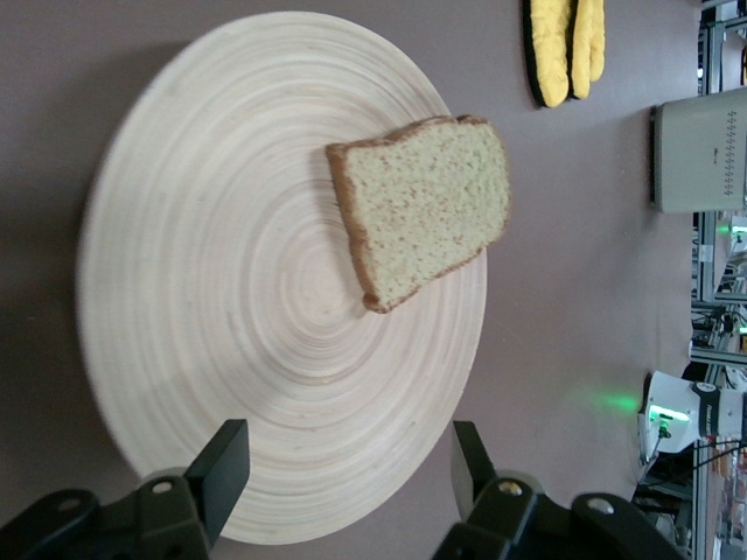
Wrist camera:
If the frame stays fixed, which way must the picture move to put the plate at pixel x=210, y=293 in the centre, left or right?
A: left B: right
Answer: B: right
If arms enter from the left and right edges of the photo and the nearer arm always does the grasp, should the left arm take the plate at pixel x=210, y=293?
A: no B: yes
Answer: B: yes
